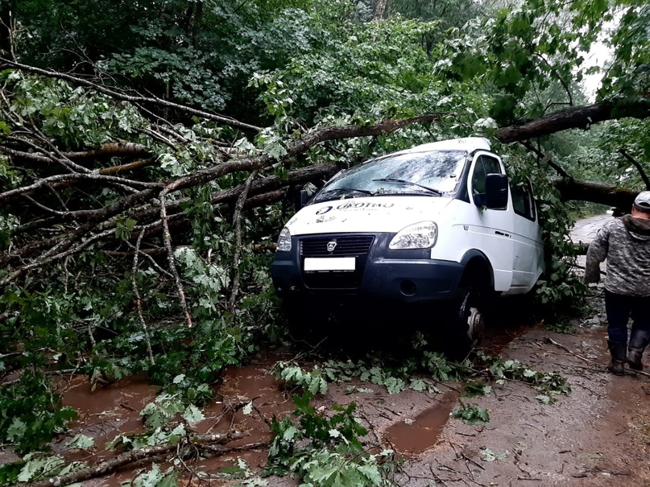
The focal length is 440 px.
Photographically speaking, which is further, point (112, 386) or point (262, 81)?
point (262, 81)

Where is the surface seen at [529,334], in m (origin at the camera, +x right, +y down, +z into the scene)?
(2.51, 1.12, 5.43)

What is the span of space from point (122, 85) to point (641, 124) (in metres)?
10.8

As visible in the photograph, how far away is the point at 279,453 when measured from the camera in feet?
8.45

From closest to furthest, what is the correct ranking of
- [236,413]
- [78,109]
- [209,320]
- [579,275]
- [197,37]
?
[236,413] < [209,320] < [78,109] < [579,275] < [197,37]

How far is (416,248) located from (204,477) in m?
2.21

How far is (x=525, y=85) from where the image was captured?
6750 millimetres

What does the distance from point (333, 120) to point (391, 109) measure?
92 centimetres

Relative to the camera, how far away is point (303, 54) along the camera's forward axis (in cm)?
1109

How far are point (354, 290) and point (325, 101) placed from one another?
26.4ft

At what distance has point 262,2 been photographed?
38.4 ft

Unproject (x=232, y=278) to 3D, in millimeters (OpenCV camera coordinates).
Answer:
(-958, 358, 4566)

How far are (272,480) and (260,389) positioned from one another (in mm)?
1302

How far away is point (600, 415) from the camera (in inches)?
129

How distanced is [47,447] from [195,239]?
2.27 m

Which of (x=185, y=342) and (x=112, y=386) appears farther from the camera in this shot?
(x=185, y=342)

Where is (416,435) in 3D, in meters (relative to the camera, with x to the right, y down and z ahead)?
(0.60, 1.28, 2.93)

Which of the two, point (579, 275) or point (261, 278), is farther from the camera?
point (579, 275)

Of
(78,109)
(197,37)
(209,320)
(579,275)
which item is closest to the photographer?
(209,320)

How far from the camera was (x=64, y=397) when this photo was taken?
3508 mm

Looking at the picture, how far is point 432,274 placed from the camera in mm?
3525

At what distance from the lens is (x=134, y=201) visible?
4406mm

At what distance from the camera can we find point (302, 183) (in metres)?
6.34
